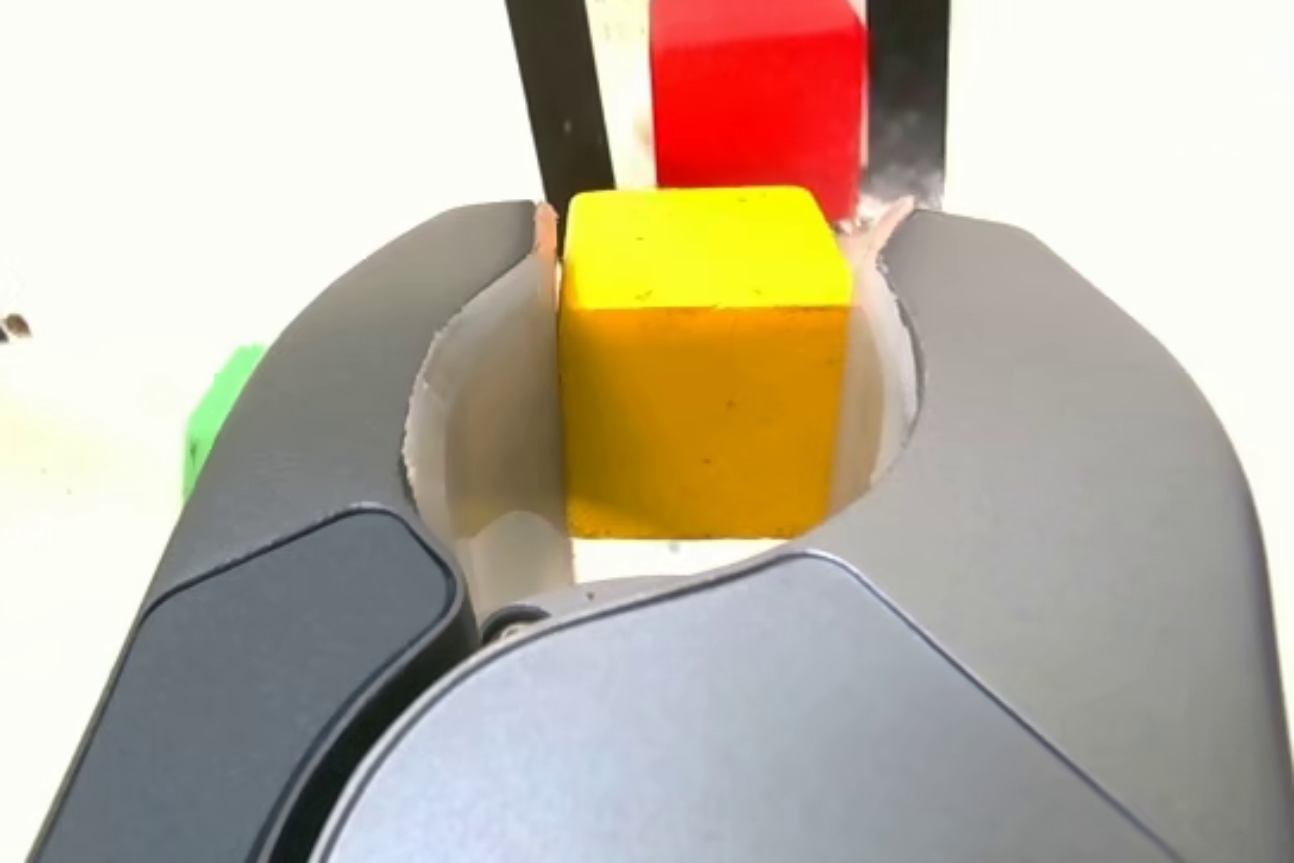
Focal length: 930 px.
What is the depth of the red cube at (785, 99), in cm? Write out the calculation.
Actual size: about 4.0 cm
Endpoints: (652, 99), (864, 99)
Size in pixels = 864 - 652 = 212 px
Distance from the camera = focal length * actual size / size in pixels = 930 * 4.0 / 212 = 17.5 cm
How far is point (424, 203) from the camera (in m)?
0.240
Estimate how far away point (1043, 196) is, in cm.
22.4
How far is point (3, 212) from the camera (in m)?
0.252
